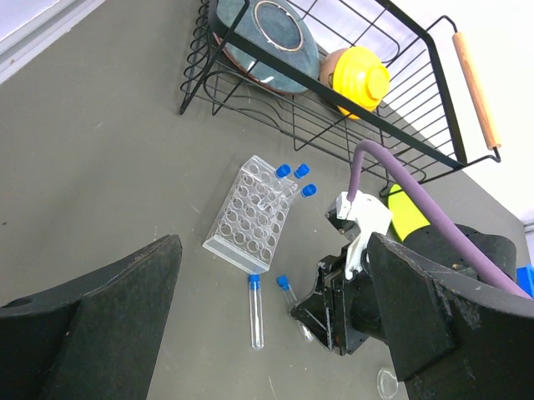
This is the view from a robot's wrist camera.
Input: Is the blue cap at (303, 170) situated within 16 centimeters of the tips of the gripper's fingers, straight-line?
Output: No.
Input: Which horizontal direction in the frame should the gripper slide to line up with the test tube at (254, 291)?
Output: Left.
Input: Picture-wise, does getting the test tube to the blue cap at (303, 170) require moving it down or up?
Output: Up.
Input: If the gripper were moved 5 centimeters forward, would its fingertips pass beyond the test tube?
Output: No.
